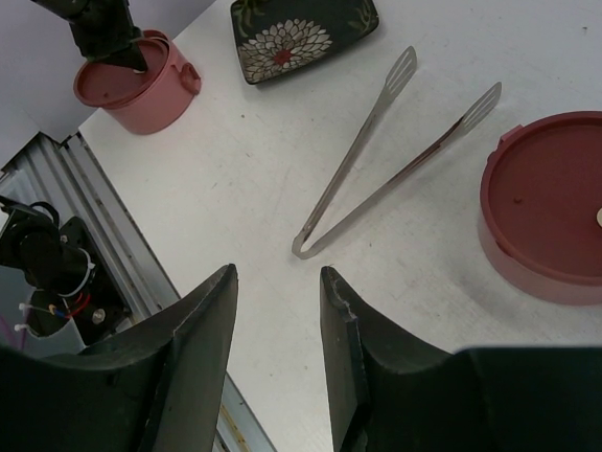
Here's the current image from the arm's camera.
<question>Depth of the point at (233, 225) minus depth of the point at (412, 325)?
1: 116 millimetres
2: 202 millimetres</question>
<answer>1</answer>
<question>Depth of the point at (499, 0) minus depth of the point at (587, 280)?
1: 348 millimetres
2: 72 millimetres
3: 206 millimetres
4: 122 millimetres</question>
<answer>3</answer>
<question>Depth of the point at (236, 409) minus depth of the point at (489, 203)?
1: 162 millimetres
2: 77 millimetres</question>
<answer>2</answer>
